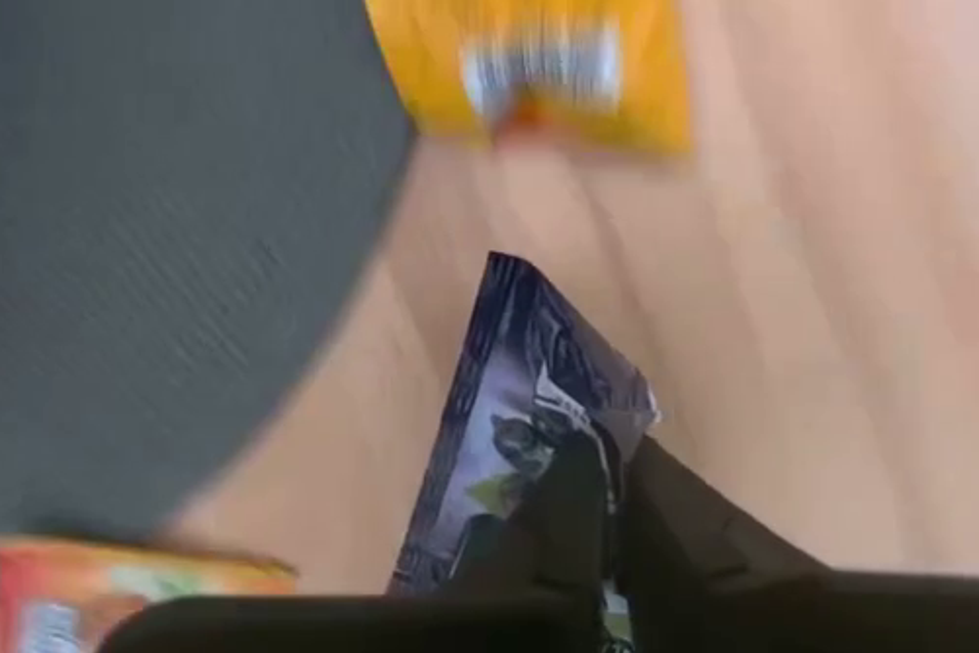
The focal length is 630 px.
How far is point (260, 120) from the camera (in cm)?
14.6
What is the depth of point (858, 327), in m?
0.136
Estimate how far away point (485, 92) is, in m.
0.125
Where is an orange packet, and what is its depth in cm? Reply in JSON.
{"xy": [534, 71], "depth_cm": 12.3}
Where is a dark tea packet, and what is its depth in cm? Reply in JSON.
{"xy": [518, 440], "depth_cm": 10.9}
